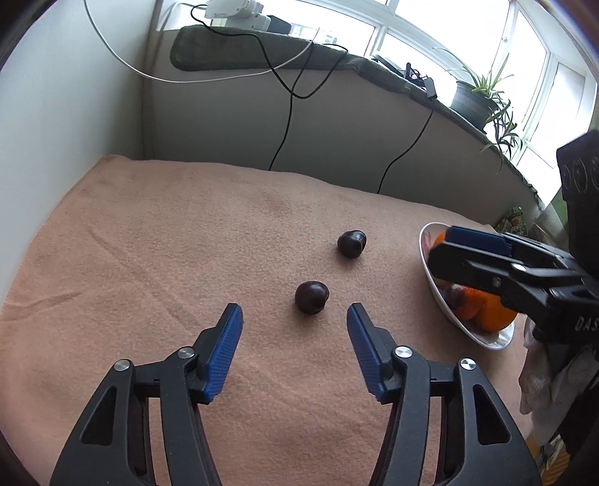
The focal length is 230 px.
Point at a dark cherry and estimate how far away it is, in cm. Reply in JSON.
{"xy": [310, 294], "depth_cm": 15.8}
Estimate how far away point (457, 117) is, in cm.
36.7
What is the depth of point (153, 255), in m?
0.16
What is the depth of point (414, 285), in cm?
21.5
